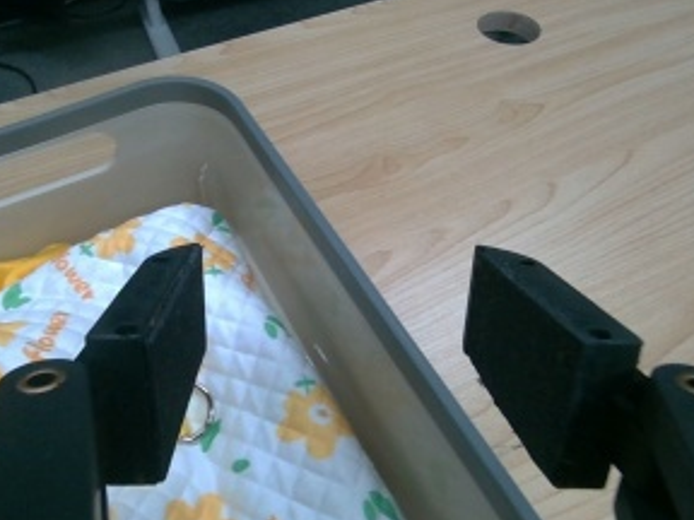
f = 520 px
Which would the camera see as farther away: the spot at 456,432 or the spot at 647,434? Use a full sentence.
Out of the spot at 456,432 and the spot at 647,434, the one further from the camera is the spot at 456,432.

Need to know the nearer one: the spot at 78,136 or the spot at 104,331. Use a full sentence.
Between the spot at 78,136 and the spot at 104,331, the lens is nearest to the spot at 104,331.

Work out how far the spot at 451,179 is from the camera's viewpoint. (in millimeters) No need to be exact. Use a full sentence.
The image puts the spot at 451,179 at a depth of 330 mm.

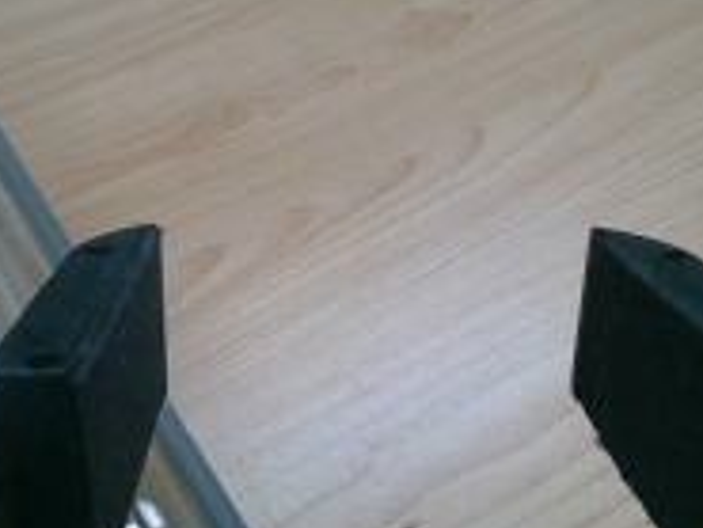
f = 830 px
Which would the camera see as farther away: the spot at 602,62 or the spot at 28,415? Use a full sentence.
Out of the spot at 602,62 and the spot at 28,415, the one further from the camera is the spot at 602,62.

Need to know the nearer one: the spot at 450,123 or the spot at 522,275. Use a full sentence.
Between the spot at 450,123 and the spot at 522,275, the lens is nearest to the spot at 522,275.

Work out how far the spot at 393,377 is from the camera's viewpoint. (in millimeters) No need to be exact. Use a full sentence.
The image puts the spot at 393,377 at a depth of 261 mm.

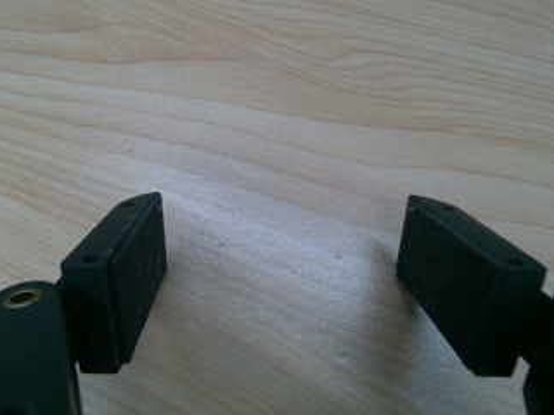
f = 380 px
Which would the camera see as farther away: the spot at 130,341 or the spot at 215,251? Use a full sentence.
Out of the spot at 130,341 and the spot at 215,251, the one further from the camera is the spot at 215,251.

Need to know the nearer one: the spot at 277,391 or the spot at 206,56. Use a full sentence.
Between the spot at 277,391 and the spot at 206,56, the lens is nearest to the spot at 277,391.

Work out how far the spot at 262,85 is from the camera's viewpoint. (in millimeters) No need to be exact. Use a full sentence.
The image puts the spot at 262,85 at a depth of 138 mm.

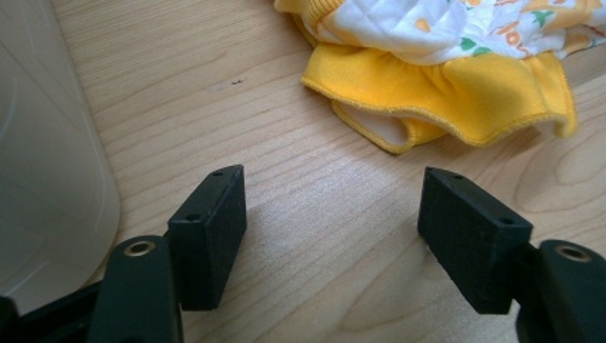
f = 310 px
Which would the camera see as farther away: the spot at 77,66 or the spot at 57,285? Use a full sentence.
Out of the spot at 77,66 and the spot at 57,285, the one further from the camera is the spot at 77,66.

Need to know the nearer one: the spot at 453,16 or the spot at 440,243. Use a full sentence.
Between the spot at 453,16 and the spot at 440,243, the lens is nearest to the spot at 440,243.

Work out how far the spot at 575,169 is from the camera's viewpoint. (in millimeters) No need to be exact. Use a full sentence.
The image puts the spot at 575,169 at a depth of 119 mm.

